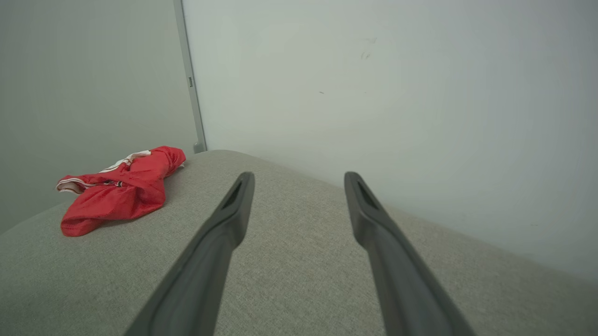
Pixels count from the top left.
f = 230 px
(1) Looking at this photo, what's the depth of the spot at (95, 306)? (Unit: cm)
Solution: 23.4 cm
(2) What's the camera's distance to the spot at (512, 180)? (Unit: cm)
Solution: 40.9 cm
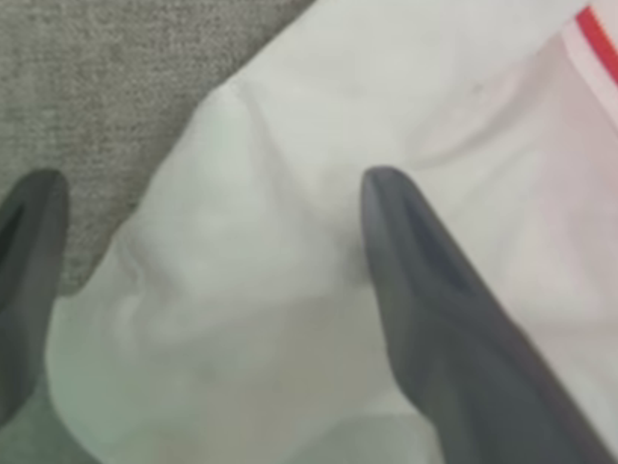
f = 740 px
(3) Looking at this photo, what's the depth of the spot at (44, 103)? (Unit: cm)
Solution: 11.3 cm
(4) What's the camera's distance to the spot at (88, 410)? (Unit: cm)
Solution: 10.8 cm
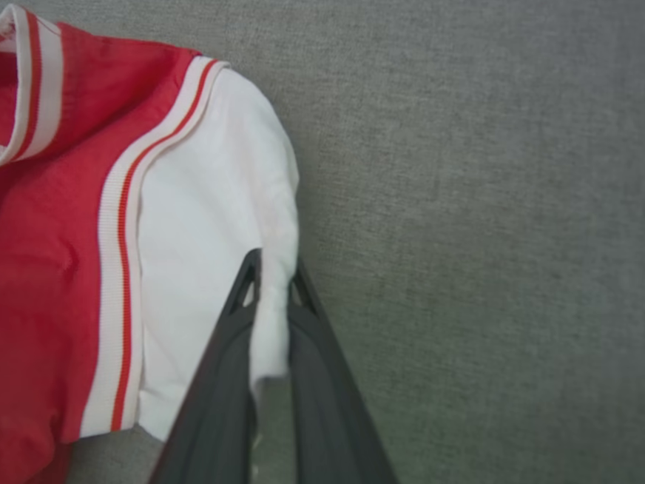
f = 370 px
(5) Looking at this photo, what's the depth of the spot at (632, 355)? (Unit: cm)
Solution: 13.7 cm
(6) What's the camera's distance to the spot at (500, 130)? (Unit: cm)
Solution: 15.3 cm
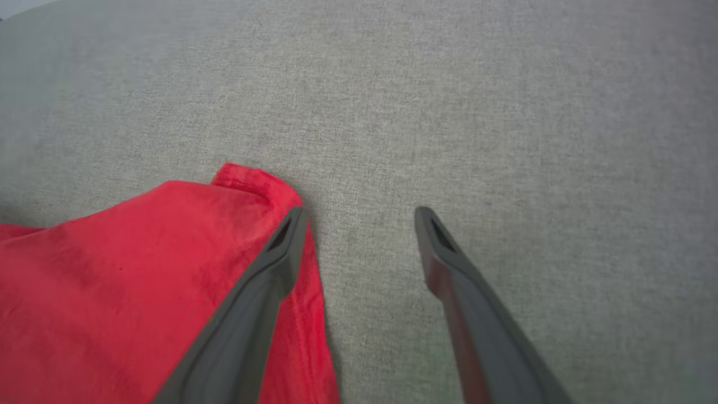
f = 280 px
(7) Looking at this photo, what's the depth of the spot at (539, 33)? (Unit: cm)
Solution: 19.5 cm
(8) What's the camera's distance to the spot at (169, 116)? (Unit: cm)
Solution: 21.7 cm
